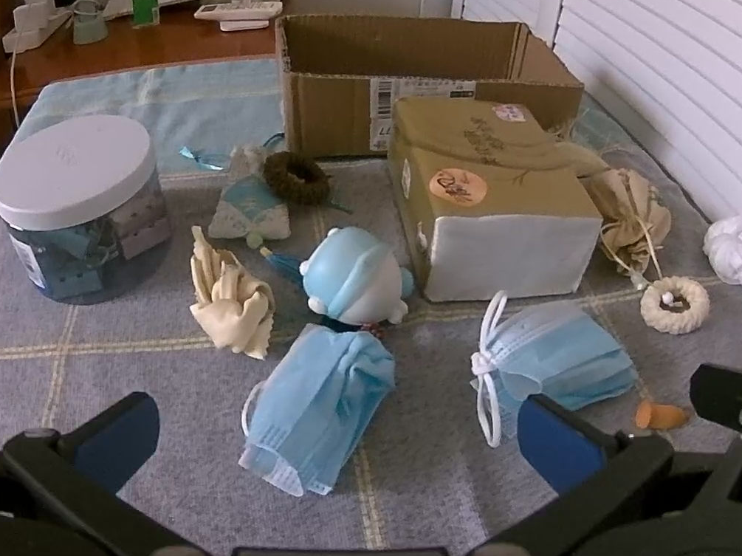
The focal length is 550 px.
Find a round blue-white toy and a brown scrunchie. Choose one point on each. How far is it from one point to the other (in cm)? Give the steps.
Round blue-white toy: pixel (357, 280), depth ≈ 25.7 cm
Brown scrunchie: pixel (297, 179), depth ≈ 36.1 cm
Gap across the image ≈ 7.4 cm
Depth gap = 36.1 - 25.7 = 10.4 cm
Total distance = √(gap across the image² + depth gap²) = √(7.4² + 10.4²) = 12.8 cm
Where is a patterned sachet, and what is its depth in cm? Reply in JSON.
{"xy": [245, 210], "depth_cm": 32.4}
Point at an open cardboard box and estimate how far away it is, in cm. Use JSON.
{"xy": [419, 88], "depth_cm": 35.9}
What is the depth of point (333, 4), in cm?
101.4
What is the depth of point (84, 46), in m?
0.737
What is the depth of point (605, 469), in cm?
7.7
